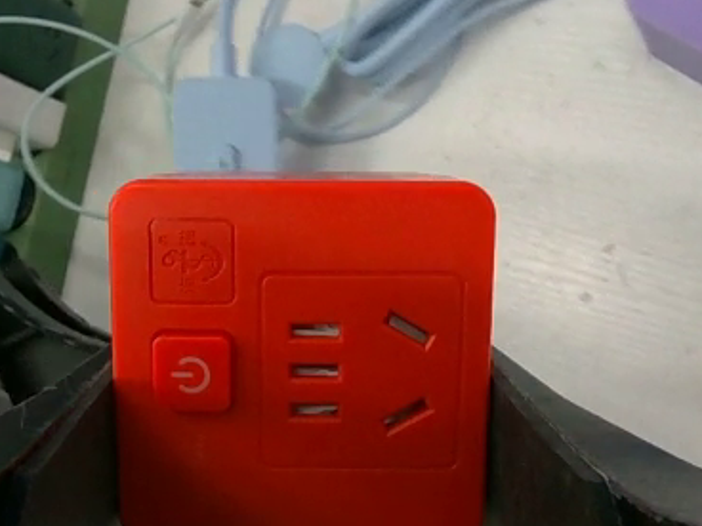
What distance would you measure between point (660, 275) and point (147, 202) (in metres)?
0.193

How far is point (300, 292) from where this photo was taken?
0.112 metres

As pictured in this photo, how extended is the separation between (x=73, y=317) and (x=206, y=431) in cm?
22.6

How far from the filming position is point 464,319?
0.373ft

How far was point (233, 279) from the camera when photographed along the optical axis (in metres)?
0.112

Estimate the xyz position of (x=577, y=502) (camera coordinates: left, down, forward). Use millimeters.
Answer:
(-23, 25, 79)

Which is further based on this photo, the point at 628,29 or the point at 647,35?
the point at 628,29

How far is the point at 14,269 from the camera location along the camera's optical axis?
31.6 centimetres

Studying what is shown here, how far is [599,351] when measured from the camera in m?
0.257

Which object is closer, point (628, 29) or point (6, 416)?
point (6, 416)

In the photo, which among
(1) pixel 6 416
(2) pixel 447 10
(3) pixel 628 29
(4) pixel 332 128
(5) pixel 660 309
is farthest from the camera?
(4) pixel 332 128

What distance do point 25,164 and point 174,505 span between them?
1.213 ft

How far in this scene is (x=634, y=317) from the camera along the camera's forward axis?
0.830ft

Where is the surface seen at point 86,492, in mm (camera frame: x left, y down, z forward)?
(37, 32, 103)

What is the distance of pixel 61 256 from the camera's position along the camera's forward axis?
1.440 ft

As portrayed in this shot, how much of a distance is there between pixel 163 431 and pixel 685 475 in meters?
0.073

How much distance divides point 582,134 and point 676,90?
0.034 meters

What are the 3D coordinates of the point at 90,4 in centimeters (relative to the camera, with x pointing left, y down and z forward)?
(16.0, -15.8, 45.1)

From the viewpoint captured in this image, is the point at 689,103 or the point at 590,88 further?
the point at 590,88

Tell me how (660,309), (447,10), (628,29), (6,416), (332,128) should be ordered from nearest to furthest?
(6,416) < (660,309) < (628,29) < (447,10) < (332,128)

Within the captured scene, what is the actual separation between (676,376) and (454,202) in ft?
0.535

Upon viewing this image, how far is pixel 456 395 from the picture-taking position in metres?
0.115

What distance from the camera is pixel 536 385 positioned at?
0.383 ft
